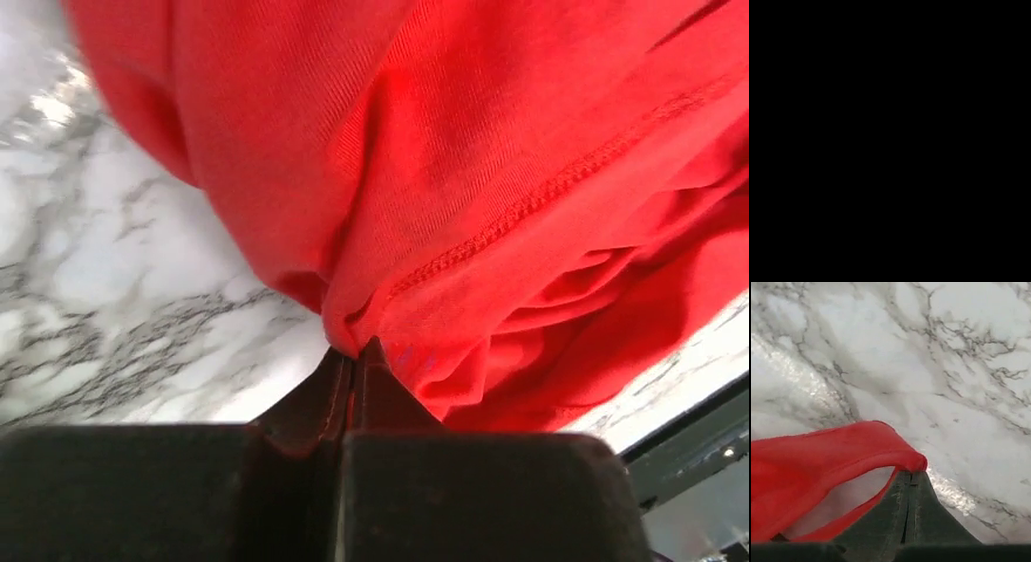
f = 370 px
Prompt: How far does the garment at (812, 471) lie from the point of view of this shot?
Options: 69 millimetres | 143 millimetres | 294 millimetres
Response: 294 millimetres

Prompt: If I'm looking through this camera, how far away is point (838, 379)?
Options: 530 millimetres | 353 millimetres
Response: 353 millimetres

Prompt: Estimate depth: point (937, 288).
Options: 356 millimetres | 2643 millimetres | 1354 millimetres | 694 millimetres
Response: 356 millimetres

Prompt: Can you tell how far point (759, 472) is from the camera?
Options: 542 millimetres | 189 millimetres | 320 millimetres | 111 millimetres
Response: 320 millimetres

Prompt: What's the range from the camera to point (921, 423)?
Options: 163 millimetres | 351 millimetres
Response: 351 millimetres

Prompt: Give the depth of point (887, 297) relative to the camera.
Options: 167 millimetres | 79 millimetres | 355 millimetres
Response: 355 millimetres

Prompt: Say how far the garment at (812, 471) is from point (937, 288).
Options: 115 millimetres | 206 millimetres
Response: 206 millimetres

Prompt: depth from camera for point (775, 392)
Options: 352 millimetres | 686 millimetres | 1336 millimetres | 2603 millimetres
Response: 352 millimetres

